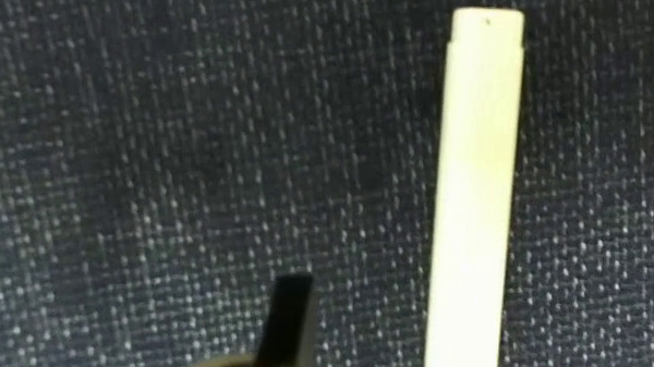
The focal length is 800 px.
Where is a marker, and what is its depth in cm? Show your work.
Location: (475, 123)
Edge pixels: (433, 242), (505, 247)
Span in pixels = √((505 - 433)² + (247 - 242)²) = 72 px
Real span ≈ 1.7 cm
Distance from the camera = focal length · real span / span in pixels = 800 · 1.7 / 72 = 18.9 cm
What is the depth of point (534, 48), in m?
0.182
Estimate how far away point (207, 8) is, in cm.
17.5
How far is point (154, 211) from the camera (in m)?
0.185
